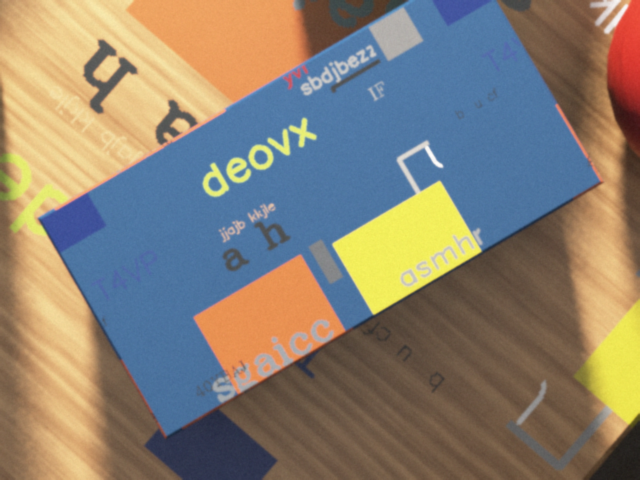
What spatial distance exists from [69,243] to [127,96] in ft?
0.29

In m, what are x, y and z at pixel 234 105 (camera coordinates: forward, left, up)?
(0.380, 0.022, 0.035)

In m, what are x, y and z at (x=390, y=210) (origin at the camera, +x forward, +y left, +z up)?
(0.379, -0.018, 0.008)

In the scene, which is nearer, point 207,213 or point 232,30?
point 207,213

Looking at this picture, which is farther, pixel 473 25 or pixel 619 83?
pixel 619 83

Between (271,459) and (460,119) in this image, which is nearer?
(460,119)

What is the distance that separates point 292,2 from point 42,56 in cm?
8.0

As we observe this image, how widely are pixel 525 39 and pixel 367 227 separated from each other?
0.11m

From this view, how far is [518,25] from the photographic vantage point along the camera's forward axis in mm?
456

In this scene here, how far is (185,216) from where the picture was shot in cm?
37.9

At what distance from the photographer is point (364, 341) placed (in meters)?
0.45

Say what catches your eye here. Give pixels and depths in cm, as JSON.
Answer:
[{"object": "box", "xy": [318, 203], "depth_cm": 37.9}]

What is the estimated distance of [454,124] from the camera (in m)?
0.38

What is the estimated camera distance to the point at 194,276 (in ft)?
1.24

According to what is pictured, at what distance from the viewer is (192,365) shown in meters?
0.38

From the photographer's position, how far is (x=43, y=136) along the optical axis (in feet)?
1.49

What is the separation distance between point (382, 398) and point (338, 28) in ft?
0.38

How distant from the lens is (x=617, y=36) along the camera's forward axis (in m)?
0.42
